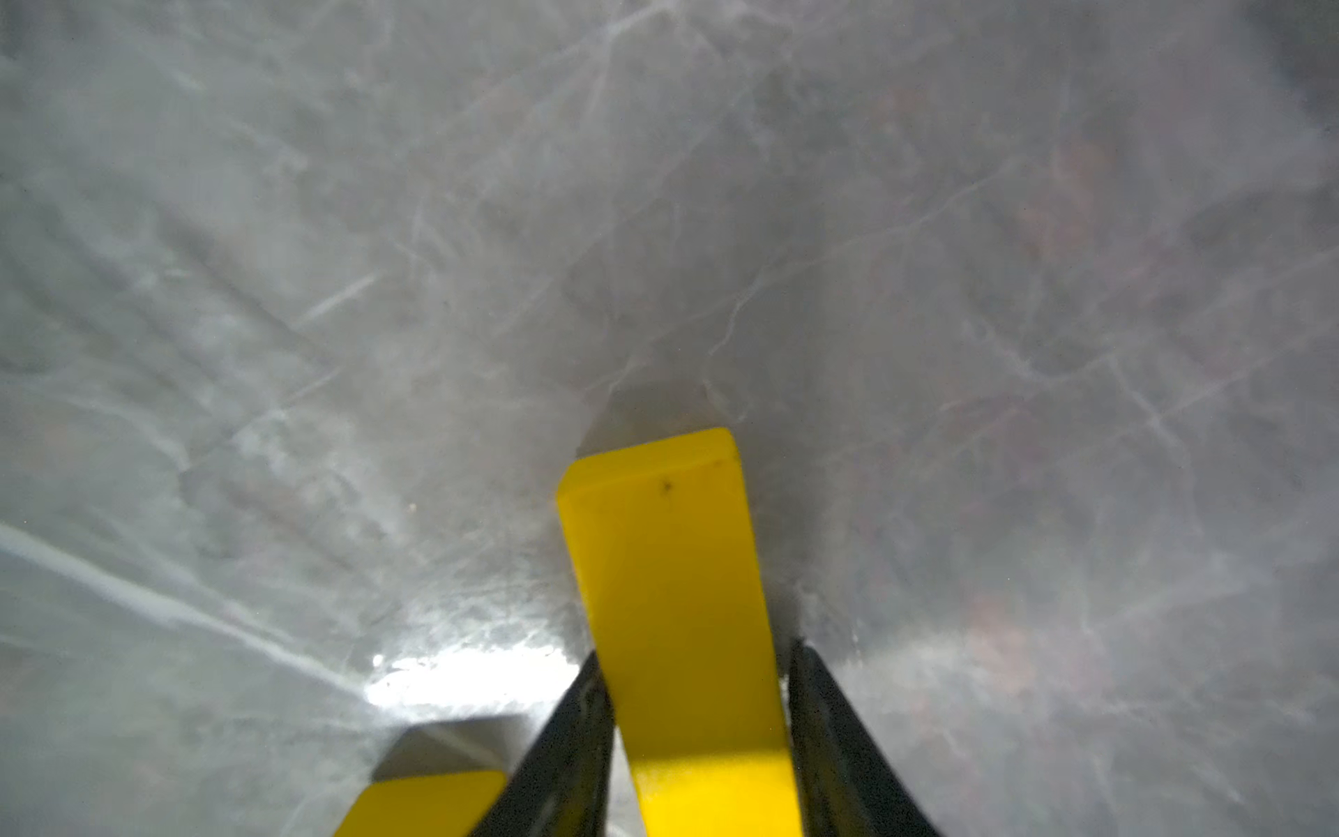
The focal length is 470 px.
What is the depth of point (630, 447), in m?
0.088
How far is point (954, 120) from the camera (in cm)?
8.2
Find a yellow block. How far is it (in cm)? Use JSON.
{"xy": [653, 503], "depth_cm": 7.4}
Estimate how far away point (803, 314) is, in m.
0.086
